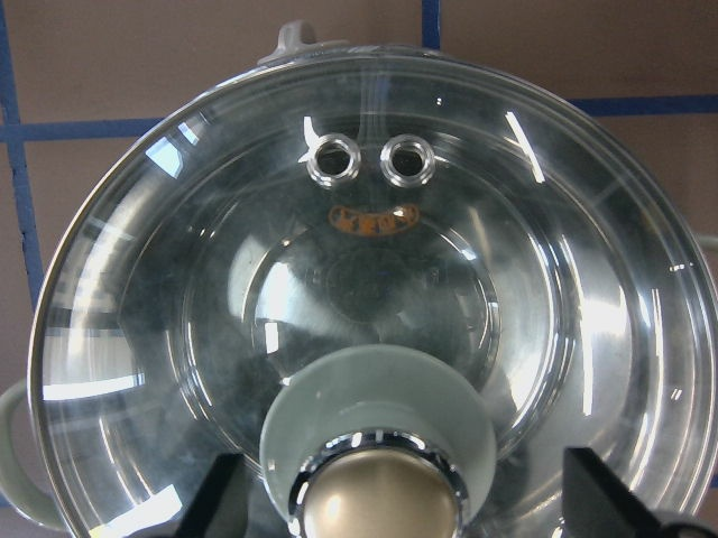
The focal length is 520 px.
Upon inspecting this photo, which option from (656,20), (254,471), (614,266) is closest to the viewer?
(254,471)

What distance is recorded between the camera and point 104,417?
0.190 meters

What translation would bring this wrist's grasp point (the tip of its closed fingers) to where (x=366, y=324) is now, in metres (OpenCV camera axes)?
(-0.011, -0.032, 0.083)

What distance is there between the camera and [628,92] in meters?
0.288

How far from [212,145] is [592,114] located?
219 mm

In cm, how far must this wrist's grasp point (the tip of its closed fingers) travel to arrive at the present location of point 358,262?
9.6

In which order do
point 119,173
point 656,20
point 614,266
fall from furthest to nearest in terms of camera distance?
point 656,20 > point 614,266 > point 119,173

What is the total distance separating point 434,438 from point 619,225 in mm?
100

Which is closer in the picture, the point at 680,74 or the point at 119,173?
the point at 119,173

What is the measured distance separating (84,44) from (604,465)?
31.6 centimetres

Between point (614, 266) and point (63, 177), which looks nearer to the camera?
point (614, 266)

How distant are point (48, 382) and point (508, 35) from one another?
0.890ft

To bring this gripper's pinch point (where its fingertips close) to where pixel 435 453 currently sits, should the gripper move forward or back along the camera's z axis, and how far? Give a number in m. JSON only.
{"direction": "back", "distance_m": 0.029}

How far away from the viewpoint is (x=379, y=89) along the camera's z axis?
0.553 feet

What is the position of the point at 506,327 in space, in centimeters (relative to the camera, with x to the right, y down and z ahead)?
(6.5, 2.9, 24.1)

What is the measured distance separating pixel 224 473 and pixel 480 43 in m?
0.253

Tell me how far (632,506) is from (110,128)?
30.2cm

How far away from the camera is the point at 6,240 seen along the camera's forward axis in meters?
0.307

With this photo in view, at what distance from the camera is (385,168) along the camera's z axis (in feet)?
0.615

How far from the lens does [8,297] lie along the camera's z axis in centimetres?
31.5

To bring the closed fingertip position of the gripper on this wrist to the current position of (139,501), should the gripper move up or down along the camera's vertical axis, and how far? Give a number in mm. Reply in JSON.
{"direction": "down", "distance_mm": 29}

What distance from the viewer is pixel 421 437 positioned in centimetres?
13.3

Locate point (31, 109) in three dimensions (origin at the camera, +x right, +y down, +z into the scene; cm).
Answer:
(-18.9, -8.9, 29.2)

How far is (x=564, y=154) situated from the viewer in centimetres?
17.2

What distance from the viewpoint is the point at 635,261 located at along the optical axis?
18.1 centimetres

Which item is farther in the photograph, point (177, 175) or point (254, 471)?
point (177, 175)

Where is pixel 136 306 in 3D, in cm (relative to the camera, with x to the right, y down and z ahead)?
(-8.5, 1.5, 19.1)
